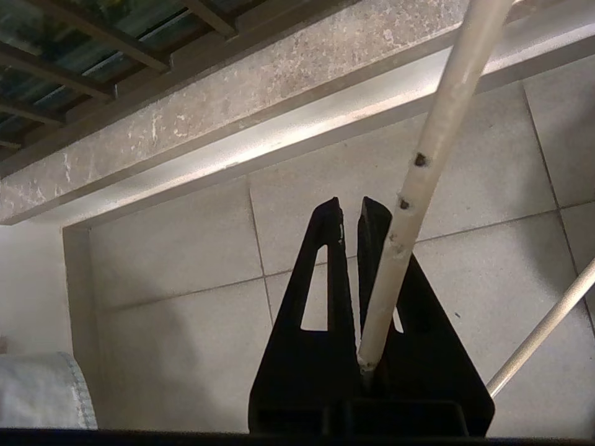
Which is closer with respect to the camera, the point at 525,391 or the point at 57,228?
the point at 525,391

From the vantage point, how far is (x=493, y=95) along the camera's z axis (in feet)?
2.384

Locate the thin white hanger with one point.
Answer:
(432, 155)

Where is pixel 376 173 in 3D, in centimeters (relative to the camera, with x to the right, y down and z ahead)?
(16.3, -10.2, 82.5)

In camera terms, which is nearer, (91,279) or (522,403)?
(522,403)

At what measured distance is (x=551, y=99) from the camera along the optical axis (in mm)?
684

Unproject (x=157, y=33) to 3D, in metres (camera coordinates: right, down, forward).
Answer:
(-0.205, -0.278, 0.597)

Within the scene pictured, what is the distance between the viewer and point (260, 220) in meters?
0.954

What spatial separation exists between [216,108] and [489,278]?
0.566 m

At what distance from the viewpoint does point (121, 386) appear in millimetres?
1140

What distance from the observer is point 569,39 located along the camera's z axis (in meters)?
0.608

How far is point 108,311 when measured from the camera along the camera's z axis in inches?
46.37

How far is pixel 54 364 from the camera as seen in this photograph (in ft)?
1.925

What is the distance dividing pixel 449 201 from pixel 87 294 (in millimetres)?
1036

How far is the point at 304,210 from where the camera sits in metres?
0.903

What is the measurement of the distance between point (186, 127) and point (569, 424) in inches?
32.11

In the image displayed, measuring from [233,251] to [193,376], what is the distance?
0.342m
